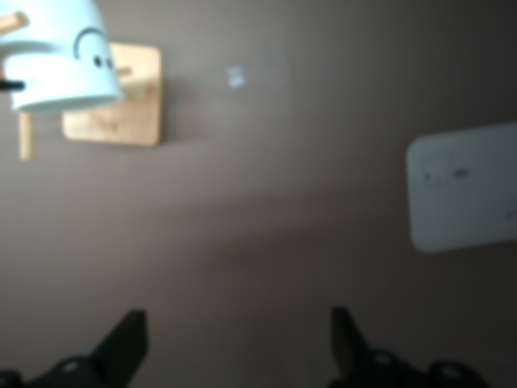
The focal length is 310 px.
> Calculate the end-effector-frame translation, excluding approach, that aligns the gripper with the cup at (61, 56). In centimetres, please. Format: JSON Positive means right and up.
{"right_cm": -15.3, "up_cm": 16.9}
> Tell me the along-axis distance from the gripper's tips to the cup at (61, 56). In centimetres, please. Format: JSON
{"result_cm": 10.5}
